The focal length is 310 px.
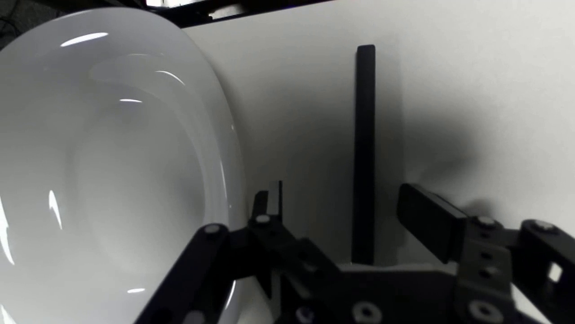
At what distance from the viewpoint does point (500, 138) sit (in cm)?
14.8

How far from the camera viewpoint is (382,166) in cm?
16.5

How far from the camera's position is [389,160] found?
0.164 m

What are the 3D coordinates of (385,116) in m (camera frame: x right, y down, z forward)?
(0.054, -0.024, 0.163)

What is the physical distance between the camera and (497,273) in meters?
0.084

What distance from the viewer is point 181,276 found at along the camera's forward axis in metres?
0.090

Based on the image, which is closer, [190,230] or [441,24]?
[441,24]

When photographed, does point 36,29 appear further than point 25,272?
No

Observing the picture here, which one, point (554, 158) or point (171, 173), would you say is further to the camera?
point (171, 173)

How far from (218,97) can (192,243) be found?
0.082m

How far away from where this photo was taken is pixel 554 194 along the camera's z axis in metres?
0.143

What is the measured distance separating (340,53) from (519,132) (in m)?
0.095

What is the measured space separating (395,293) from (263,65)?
0.142m

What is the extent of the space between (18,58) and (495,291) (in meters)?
0.270

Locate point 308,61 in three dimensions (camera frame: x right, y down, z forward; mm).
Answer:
(14, -56, 173)

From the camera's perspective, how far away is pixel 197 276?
9.0 centimetres

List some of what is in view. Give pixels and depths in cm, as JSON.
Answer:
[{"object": "fork", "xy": [365, 152], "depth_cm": 16.7}]

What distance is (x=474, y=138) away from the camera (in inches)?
5.96
